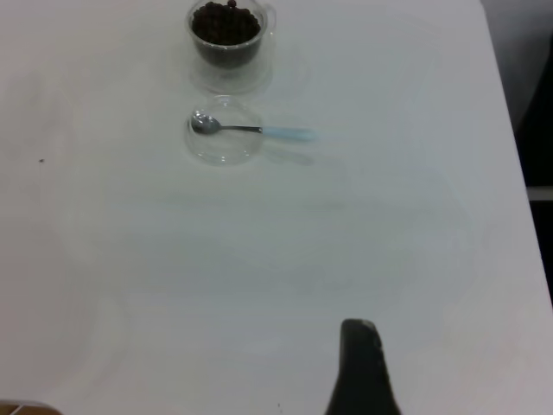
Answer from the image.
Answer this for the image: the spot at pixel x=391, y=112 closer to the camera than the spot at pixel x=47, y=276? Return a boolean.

false

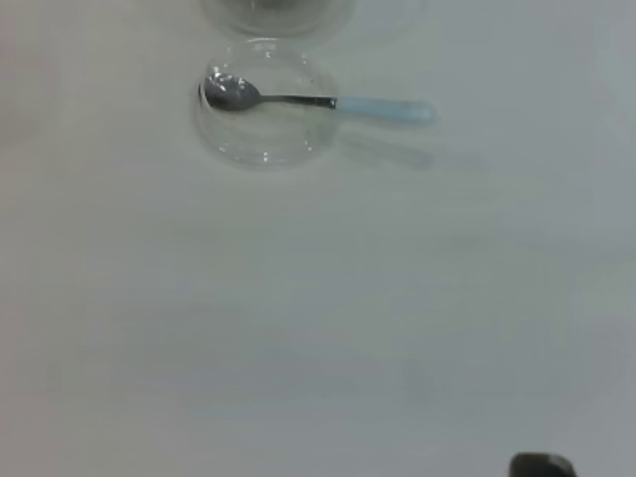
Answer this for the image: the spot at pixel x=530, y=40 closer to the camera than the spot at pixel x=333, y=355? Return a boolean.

false

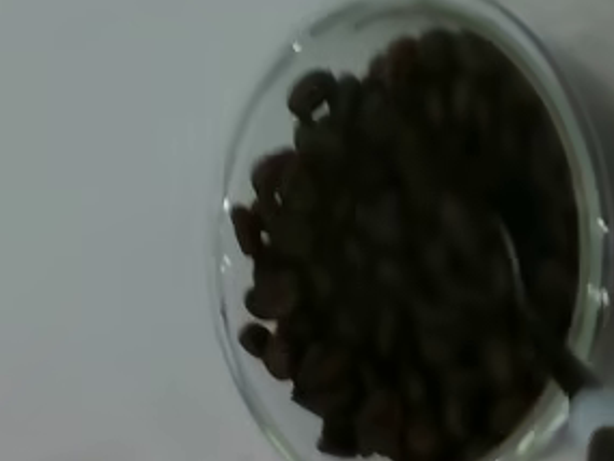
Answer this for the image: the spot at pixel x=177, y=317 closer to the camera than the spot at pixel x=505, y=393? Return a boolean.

false

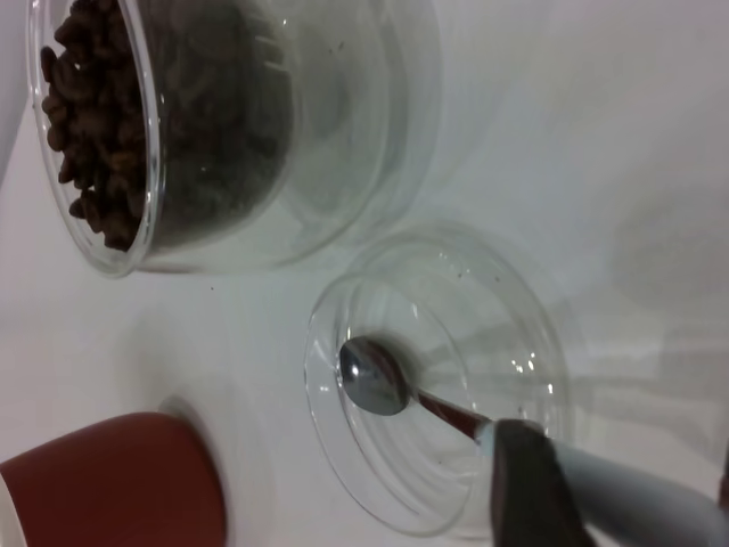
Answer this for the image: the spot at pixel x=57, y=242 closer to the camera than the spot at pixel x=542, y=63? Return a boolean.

false

